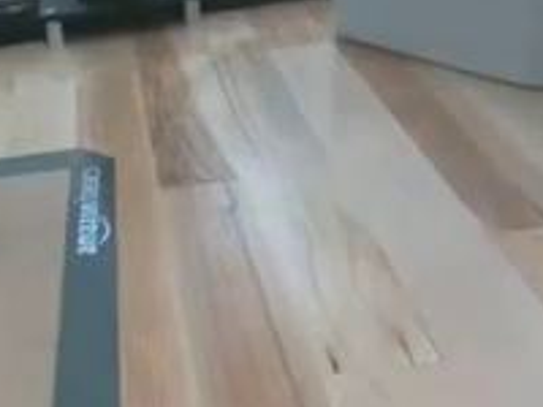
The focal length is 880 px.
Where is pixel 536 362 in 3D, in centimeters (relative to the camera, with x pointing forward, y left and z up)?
(33.3, -8.9, -5.6)

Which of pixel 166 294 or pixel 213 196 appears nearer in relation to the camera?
pixel 166 294

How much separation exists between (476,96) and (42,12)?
338 millimetres

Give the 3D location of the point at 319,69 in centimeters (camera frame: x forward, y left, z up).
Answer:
(60.3, -2.6, 8.5)

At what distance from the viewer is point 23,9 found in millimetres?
705

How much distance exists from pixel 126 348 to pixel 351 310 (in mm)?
90

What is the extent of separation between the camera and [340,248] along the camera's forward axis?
1.330ft

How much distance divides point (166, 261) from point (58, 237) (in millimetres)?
61

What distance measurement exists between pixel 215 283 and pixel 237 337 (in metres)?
0.040

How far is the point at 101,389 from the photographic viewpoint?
0.320 meters

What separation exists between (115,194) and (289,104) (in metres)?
0.137

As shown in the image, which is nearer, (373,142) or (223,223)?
(223,223)

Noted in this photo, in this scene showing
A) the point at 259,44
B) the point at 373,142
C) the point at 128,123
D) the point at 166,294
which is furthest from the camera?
the point at 259,44

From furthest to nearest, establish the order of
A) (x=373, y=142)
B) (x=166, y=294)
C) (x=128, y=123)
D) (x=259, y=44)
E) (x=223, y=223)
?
1. (x=259, y=44)
2. (x=128, y=123)
3. (x=373, y=142)
4. (x=223, y=223)
5. (x=166, y=294)

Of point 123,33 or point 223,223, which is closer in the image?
point 223,223

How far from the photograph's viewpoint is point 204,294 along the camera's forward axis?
0.375 meters

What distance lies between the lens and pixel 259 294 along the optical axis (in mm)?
374

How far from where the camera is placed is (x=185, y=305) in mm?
367

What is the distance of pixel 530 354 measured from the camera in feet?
1.108

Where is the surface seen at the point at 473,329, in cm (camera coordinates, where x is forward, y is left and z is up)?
(35.1, -7.2, -4.8)

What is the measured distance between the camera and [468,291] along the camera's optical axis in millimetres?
373

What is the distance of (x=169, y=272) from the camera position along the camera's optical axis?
1.284 feet

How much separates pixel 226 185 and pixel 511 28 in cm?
18.6
